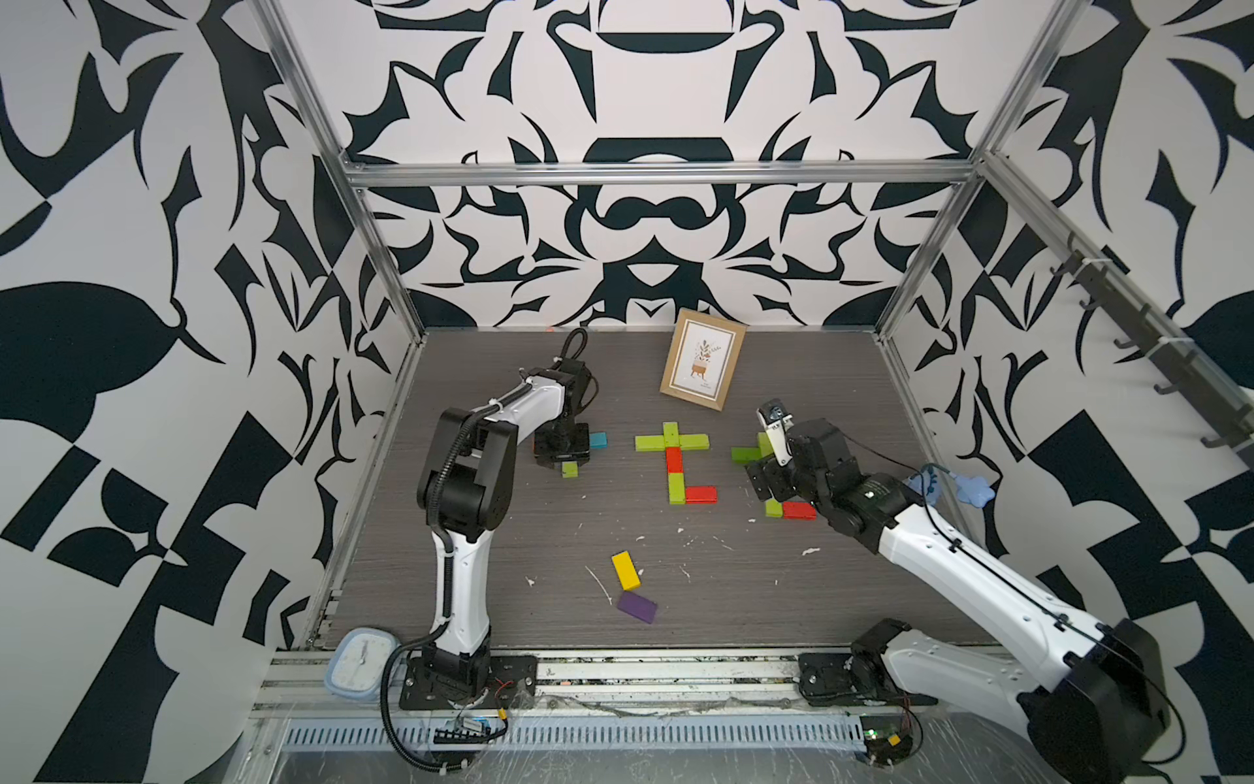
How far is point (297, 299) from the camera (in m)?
0.839
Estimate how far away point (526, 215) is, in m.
1.031
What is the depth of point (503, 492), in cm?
58.0
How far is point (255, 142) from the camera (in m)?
0.741
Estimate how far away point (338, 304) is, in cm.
96.1
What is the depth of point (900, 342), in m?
1.264
